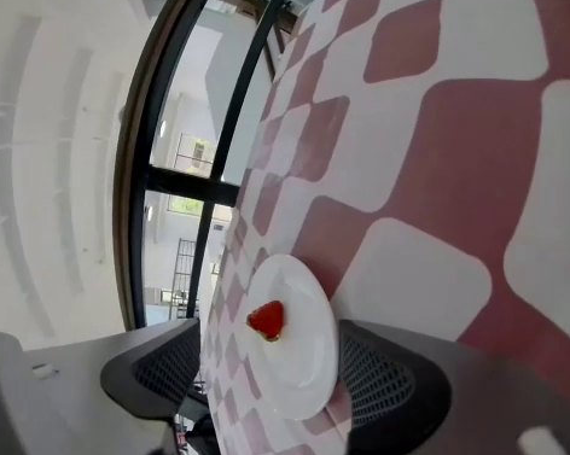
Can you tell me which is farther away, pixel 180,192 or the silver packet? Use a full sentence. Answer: I don't see any silver packet in this image.
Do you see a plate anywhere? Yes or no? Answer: Yes
